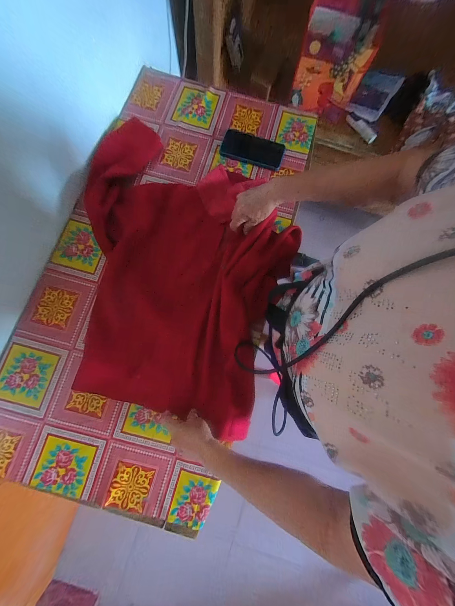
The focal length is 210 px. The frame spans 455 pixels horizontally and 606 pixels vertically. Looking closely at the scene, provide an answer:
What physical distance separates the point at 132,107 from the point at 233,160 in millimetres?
344

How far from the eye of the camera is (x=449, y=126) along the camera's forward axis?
85.0 centimetres

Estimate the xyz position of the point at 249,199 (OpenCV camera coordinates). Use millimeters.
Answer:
(45, -209, 425)

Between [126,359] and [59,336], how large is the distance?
0.17 metres

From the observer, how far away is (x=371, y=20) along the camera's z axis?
767mm

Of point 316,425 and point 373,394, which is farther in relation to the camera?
point 316,425

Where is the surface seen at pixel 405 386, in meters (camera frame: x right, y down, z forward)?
(0.138, 0.065, 0.163)

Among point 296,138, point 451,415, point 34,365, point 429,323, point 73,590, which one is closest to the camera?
point 451,415

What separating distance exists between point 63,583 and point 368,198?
7.031 ft

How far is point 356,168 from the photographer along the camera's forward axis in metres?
0.35

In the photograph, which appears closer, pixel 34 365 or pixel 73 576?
pixel 34 365

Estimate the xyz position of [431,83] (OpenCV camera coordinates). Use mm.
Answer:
(867, -935, 892)

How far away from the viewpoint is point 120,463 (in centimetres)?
45.5

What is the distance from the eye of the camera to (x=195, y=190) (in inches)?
20.24

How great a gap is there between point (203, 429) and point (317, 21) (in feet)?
4.48

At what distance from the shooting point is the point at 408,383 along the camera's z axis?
0.16 meters

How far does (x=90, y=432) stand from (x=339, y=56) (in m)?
1.38

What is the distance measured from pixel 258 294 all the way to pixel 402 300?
319 millimetres

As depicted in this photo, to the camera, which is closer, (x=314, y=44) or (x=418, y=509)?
(x=418, y=509)

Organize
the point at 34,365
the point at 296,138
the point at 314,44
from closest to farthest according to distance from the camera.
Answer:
the point at 34,365 < the point at 296,138 < the point at 314,44

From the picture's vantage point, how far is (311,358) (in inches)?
9.83

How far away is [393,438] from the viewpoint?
167 mm

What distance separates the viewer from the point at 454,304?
0.16 m
